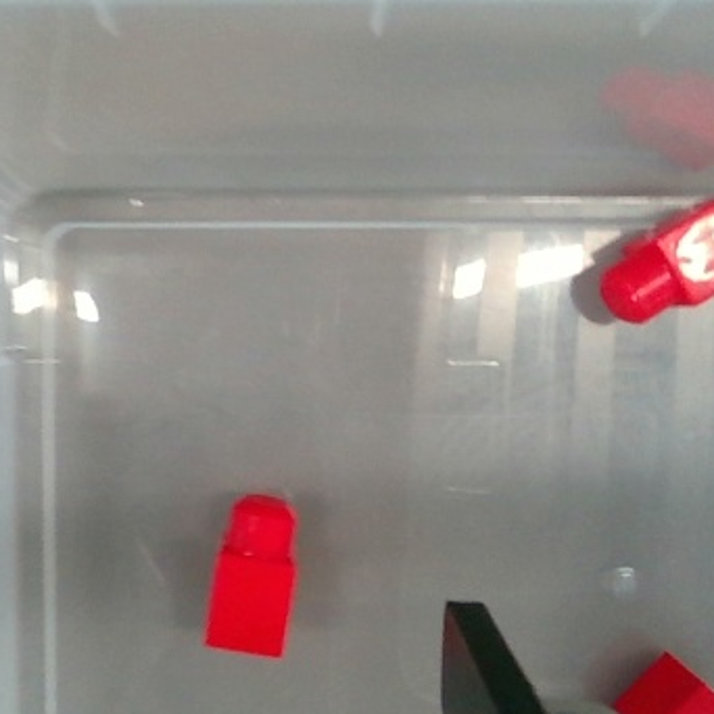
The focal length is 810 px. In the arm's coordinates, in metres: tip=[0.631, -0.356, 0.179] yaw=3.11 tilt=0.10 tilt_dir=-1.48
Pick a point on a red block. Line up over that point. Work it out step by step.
Red block: pixel (253, 577)
Where the gripper would land: (235, 503)
Error right in the picture ≈ 0.007 m
Error up in the picture ≈ -0.026 m
Picture right, in the arm's axes = (cos(yaw), sin(yaw)) = (cos(3.11), sin(3.11)) = (-1.000, 0.032)
Picture up, in the arm's axes = (-sin(yaw), cos(yaw)) = (-0.032, -1.000)
Move = error right × picture right + error up × picture up = 0.007 × (-1.000, 0.032) + (-0.026) × (-0.032, -1.000) = (-0.006, 0.026) m
Goal = tip + move = (0.631, -0.356) + (-0.006, 0.026) = (0.625, -0.330) m
Length of the move = √((-0.006)² + 0.026²) = 0.027 m
Lined up before moving (within 0.02 m)? 0.027 ≥ 0.02, so no
